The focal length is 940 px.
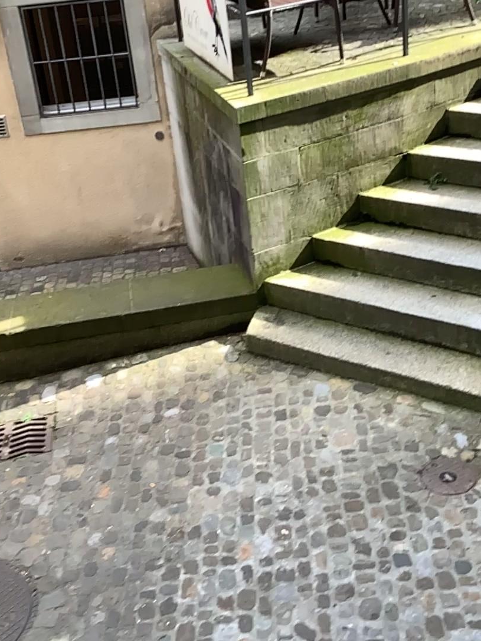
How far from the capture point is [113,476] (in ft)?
16.0

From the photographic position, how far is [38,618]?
405cm

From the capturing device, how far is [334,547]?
417 centimetres

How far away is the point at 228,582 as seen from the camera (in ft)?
13.4

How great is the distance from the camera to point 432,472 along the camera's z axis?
451cm

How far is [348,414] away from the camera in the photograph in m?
5.03

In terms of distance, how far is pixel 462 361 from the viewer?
502cm

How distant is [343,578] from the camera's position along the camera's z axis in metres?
4.00
